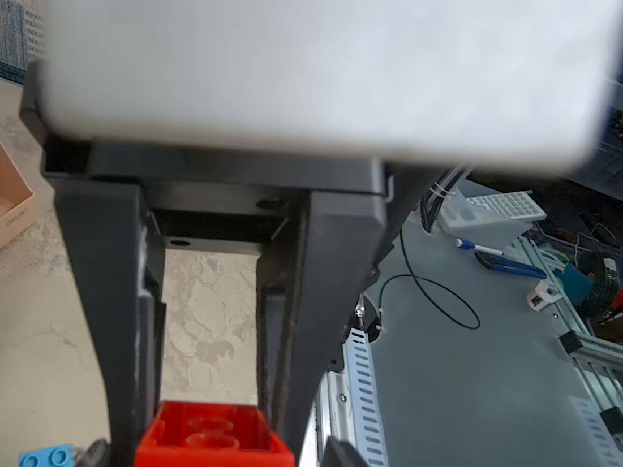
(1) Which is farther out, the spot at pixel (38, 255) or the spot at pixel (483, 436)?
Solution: The spot at pixel (483, 436).
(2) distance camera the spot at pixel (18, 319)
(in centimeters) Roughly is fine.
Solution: Around 34 cm.
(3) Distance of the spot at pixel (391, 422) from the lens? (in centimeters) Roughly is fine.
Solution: Around 49 cm.
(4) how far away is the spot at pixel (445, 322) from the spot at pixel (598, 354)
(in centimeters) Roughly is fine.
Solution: Around 28 cm.
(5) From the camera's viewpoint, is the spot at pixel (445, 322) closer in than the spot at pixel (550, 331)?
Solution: Yep.
